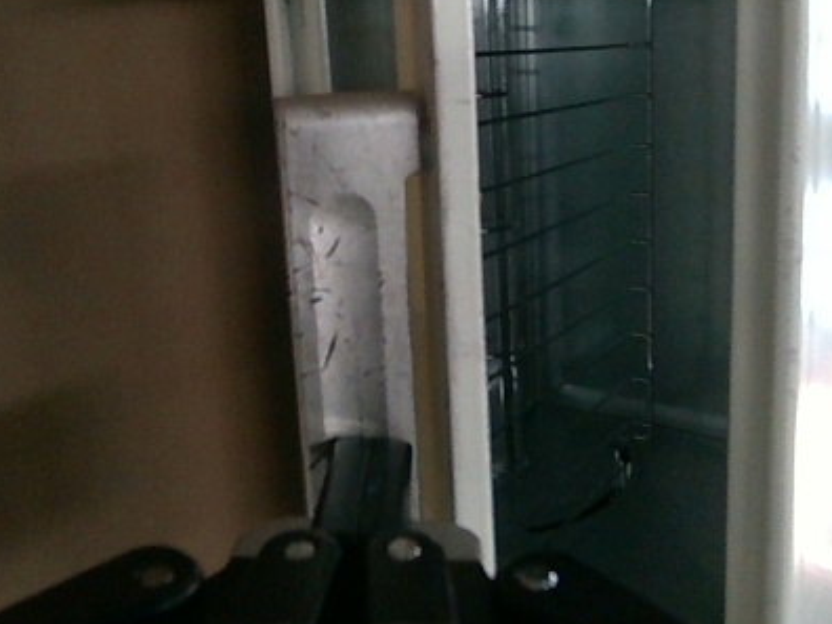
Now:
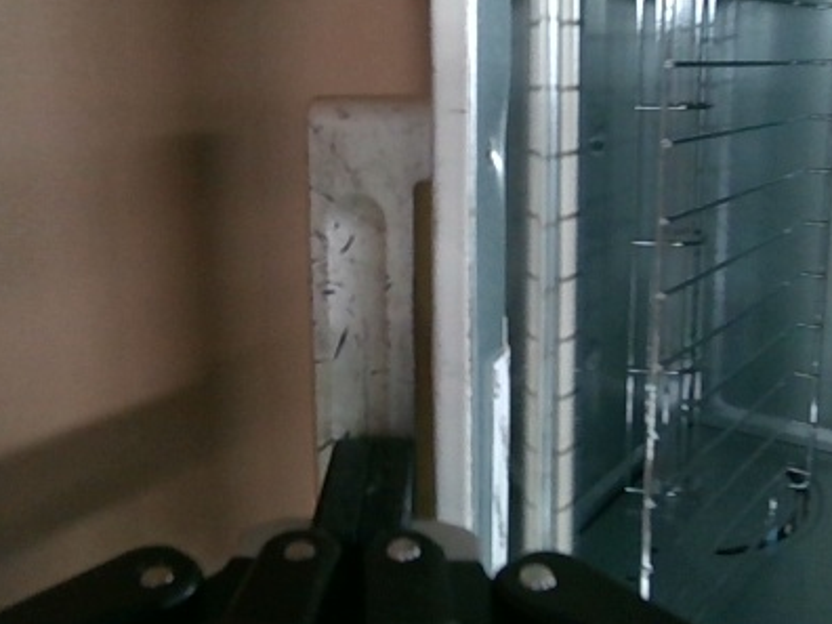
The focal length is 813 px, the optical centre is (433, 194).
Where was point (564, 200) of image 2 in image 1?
hidden
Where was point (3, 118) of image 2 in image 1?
out of view
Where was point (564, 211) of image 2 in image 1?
hidden
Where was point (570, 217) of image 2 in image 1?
hidden
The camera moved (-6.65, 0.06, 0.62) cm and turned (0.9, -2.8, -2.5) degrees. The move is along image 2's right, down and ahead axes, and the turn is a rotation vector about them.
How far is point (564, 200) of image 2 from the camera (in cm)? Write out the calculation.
In image 1: hidden, so can't triangulate
Estimated depth ~ 29.9 cm
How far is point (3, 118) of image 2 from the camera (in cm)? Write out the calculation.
In image 1: out of view, so can't triangulate
Estimated depth ~ 18.1 cm
